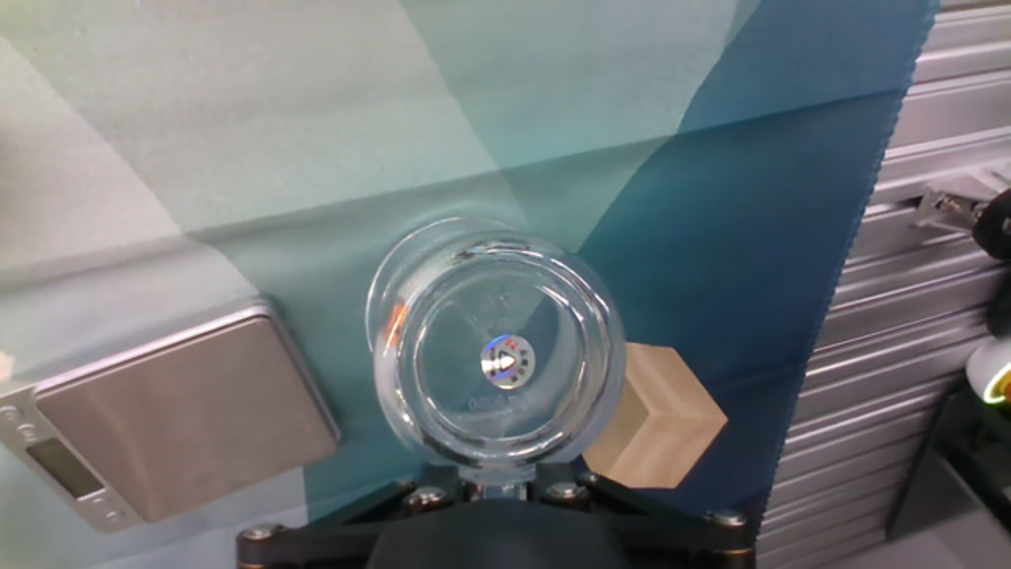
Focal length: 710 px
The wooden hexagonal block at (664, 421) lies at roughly 383 mm from the camera.
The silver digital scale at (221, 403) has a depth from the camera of 332 mm.
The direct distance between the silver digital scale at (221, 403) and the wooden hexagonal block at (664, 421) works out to 223 mm.
